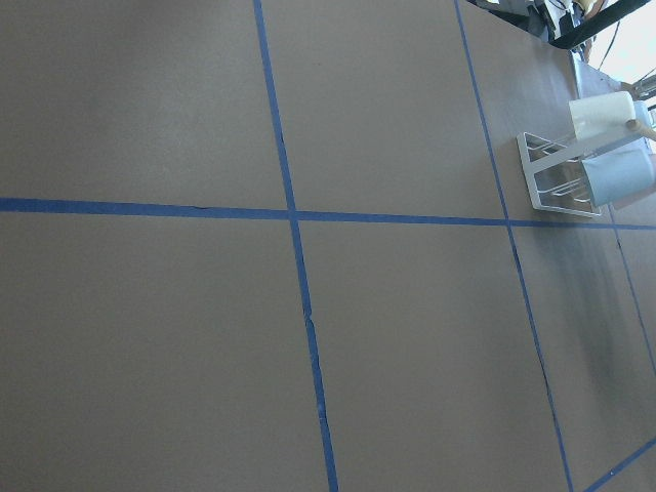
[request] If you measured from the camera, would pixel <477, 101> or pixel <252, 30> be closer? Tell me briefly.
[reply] I'd say pixel <252, 30>.
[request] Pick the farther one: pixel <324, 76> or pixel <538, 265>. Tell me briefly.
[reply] That would be pixel <538, 265>.
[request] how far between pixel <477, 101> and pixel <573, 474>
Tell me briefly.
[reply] Roughly 56.5 cm.
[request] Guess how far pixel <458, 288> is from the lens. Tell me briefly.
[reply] That's 60.7 cm.
